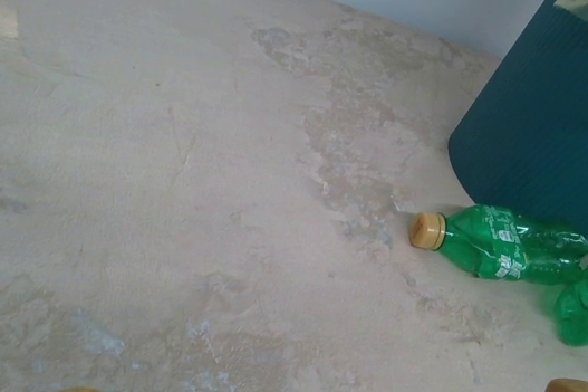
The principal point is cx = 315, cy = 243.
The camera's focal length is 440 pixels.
Could you estimate the x, y, z coordinates of the green bottle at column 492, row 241 relative to the camera? I'd like them in cm, and the axes are x right, y down, z forward.
=> (14.7, -0.2, 36.0)
